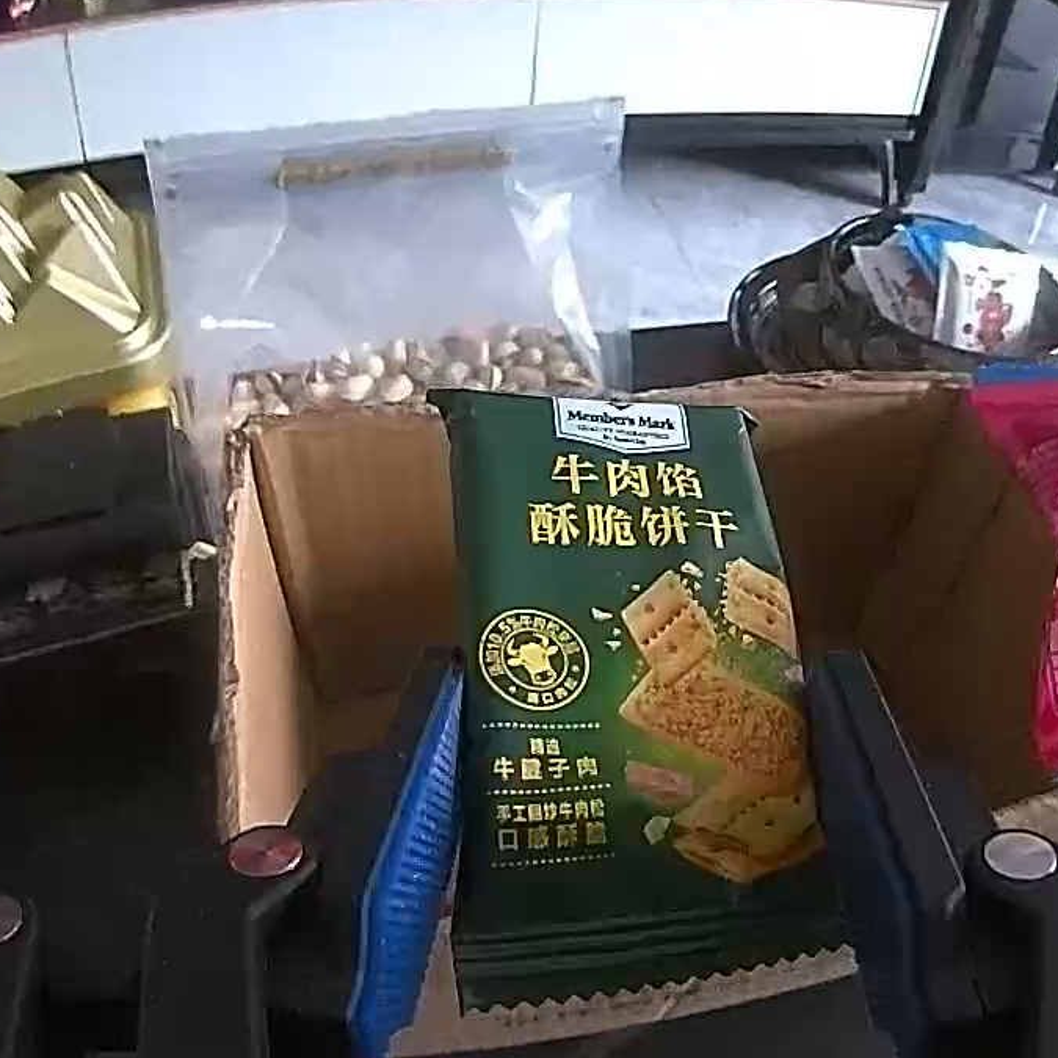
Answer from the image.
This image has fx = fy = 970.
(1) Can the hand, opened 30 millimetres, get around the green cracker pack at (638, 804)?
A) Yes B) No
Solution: B)
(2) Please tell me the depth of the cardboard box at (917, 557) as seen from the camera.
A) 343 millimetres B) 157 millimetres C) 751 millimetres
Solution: A)
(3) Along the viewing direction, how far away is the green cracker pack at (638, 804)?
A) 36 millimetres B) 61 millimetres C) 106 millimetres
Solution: C)
